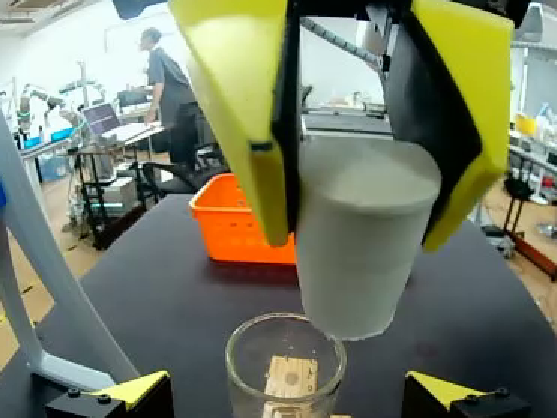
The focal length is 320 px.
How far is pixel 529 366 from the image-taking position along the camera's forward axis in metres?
0.246

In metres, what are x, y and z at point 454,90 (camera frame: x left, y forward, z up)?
(-0.046, 0.072, 0.033)

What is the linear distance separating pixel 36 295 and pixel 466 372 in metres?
2.148

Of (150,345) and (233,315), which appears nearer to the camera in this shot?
(150,345)

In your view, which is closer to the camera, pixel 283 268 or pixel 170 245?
pixel 283 268

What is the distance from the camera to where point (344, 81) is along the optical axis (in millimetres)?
4740

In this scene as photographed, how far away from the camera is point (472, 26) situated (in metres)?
0.076

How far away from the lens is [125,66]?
5124 mm

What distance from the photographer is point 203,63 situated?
0.075 meters

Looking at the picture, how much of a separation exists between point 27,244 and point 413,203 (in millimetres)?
220

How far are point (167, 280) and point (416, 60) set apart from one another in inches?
16.16

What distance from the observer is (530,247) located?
6.001ft

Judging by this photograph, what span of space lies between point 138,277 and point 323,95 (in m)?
4.892

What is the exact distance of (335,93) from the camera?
4.812 meters

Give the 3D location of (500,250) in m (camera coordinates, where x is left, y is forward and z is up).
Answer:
(-1.602, 1.889, -0.235)

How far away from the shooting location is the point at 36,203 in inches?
6.71

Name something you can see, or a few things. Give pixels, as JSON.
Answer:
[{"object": "white stopper", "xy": [349, 254]}, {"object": "clear test tube", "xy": [283, 387]}]
